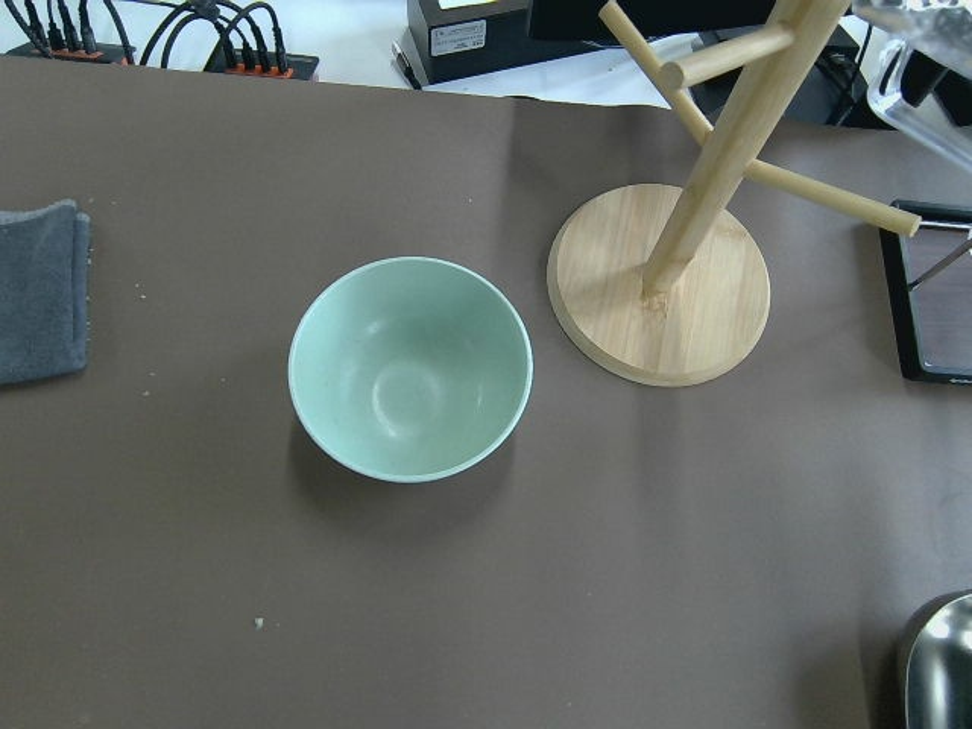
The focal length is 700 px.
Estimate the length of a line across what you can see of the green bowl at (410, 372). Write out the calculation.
Actual size ≈ 13.3 cm
Edges: (289, 369), (532, 369)
Apparent size = 532 - 289 = 243 px
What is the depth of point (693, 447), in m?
0.436
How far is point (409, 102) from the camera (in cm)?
52.7
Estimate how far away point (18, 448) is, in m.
0.414
